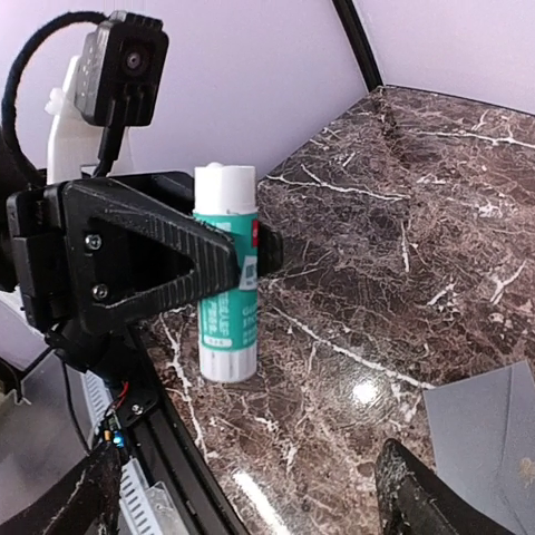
(1) Is the envelope near (x=494, y=450) found on the right side of the jaws from the camera's view?
A. Yes
B. No
Solution: A. Yes
(2) Is the arm lined up on the glue stick, give or take 3 cm?
A. No
B. Yes
Solution: A. No
(3) tcp to the envelope near (x=494, y=450) along the approach axis, how far
A. 36.8 cm
B. 19.4 cm
C. 10.2 cm
Solution: C. 10.2 cm
